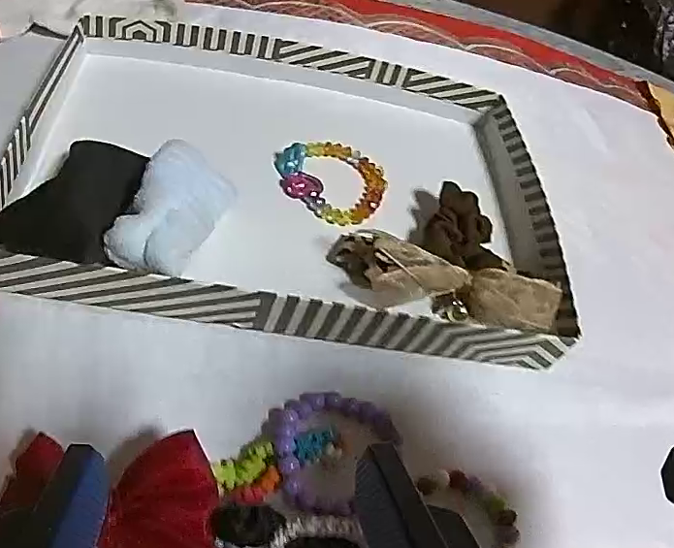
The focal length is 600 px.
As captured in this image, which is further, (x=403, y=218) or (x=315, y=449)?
(x=403, y=218)

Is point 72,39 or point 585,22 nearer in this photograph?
point 72,39

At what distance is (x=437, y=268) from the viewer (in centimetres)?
32.4

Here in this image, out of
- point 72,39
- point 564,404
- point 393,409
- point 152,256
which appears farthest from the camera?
point 72,39

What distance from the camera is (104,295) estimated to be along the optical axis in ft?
0.905

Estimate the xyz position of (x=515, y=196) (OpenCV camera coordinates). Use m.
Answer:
(0.129, -0.056, 0.413)

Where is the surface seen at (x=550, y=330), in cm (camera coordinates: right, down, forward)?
(12.5, 3.1, 33.0)

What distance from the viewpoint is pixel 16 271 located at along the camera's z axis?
25.8 cm

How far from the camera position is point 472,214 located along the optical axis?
0.363 metres

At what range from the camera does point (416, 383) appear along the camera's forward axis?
314mm

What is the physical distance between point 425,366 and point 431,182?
0.147 meters

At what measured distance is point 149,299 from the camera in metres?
0.279

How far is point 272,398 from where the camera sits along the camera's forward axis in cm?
28.5

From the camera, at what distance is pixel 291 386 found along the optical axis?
0.292 metres

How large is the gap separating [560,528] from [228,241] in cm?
24.5

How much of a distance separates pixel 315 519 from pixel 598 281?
296 millimetres

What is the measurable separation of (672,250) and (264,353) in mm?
388

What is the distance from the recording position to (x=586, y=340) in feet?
1.224

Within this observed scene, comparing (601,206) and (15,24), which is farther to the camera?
(601,206)

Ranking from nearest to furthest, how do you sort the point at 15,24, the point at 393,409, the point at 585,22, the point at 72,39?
the point at 393,409, the point at 72,39, the point at 15,24, the point at 585,22

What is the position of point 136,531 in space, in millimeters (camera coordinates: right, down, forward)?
(-75, 100, 206)

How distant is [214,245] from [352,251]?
77 mm

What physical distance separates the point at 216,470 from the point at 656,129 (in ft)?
2.022
